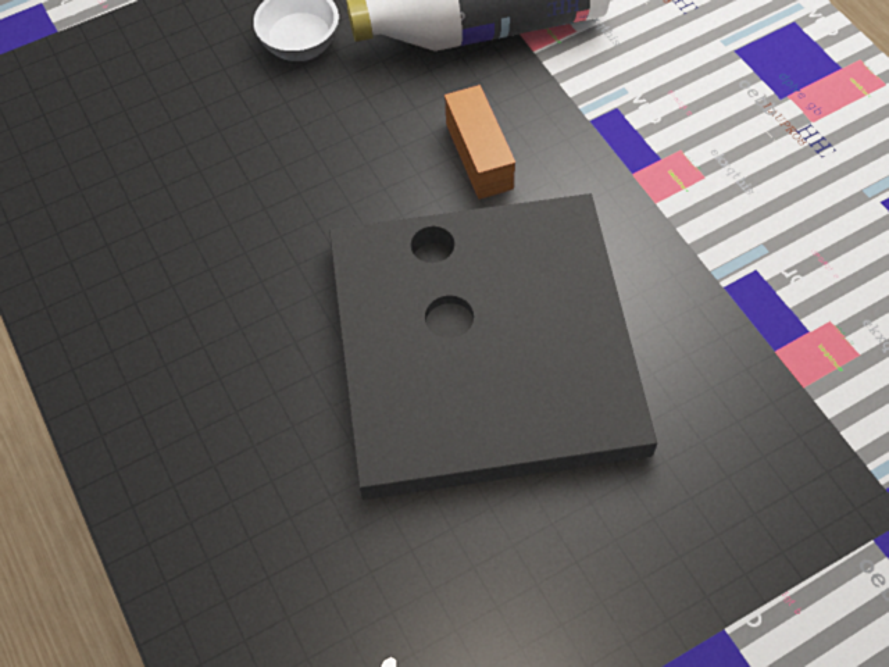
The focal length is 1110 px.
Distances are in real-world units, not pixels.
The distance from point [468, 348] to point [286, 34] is 313 mm.
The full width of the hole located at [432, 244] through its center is 29 mm.
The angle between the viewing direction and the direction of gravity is 29°.
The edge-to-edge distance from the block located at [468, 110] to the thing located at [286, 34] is 108 mm.
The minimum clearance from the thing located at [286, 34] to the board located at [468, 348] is 161 mm.
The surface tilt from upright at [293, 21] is 89°.
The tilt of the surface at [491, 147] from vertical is 90°.
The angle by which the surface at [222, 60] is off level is 0°.
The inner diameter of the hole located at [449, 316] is 31 mm.
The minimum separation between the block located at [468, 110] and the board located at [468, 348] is 21 mm.
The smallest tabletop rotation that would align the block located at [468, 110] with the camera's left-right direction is 72°.
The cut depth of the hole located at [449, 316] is 10 mm.
